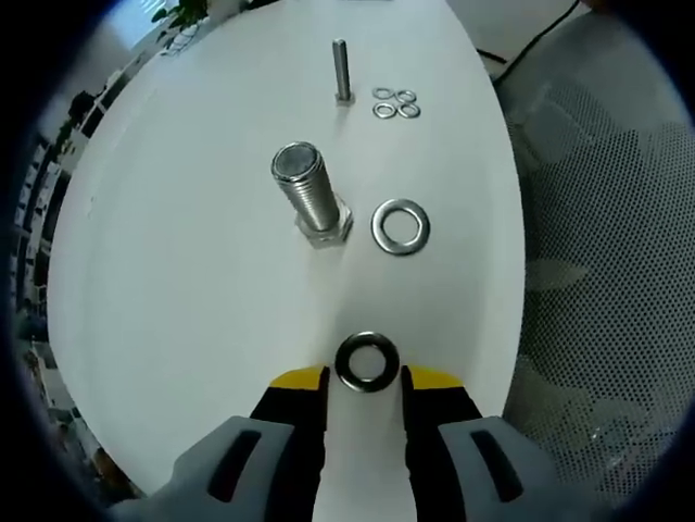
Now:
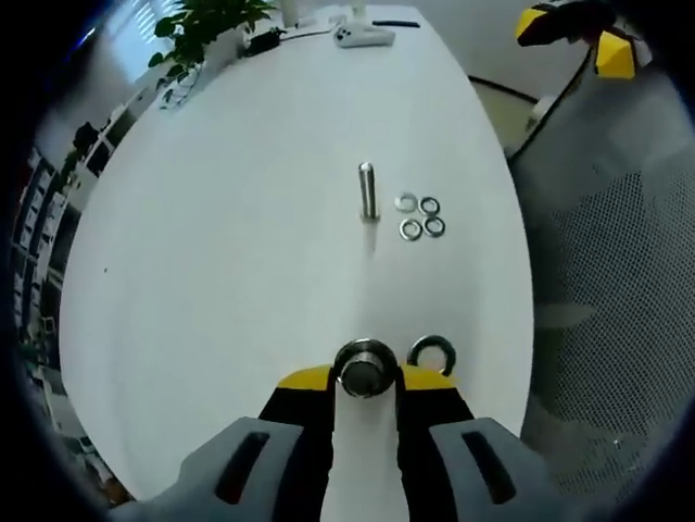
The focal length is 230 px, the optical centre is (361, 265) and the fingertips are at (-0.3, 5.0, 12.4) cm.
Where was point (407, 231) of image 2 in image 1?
[382, 111]
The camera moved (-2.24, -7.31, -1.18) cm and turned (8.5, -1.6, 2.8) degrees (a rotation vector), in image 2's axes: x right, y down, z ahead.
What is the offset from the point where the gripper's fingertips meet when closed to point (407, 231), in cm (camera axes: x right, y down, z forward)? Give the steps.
Match in image 1: (382, 111)
Lens distortion: too large to triangulate
Depth by eye ≈ 18.5 cm
Right of the camera = (x - centre x) · depth / focal length = (407 - 361) · 18.5 / 230 = 3.7 cm
Down from the camera = (y - centre y) · depth / focal length = (231 - 265) · 18.5 / 230 = -2.7 cm
From the fingertips = (right, down, depth) - fingertips = (3.7, -2.7, 18.5) - (-0.3, 5.0, 12.4) = (4.0, -7.7, 6.1) cm
If I closed now, would that point be between the fingertips? no
